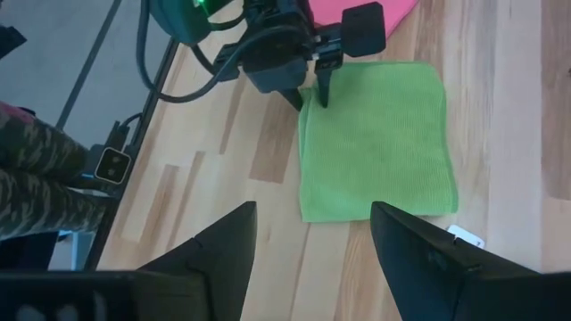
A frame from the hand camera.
Q: For the gripper to line itself up with the green towel seen at [376, 159], does it need to move left or right?
(A) left
(B) right
A: (B) right
Q: Could you work out how the pink towel seen at [330, 14] must move to reach the green towel seen at [376, 159], in terms of the camera's left/right, up/down and forward/back?
(A) left: 4cm, down: 20cm, back: 7cm
(B) right: 4cm, up: 20cm, back: 7cm
(C) right: 4cm, down: 20cm, back: 7cm
(D) left: 4cm, up: 20cm, back: 7cm
A: (C) right: 4cm, down: 20cm, back: 7cm
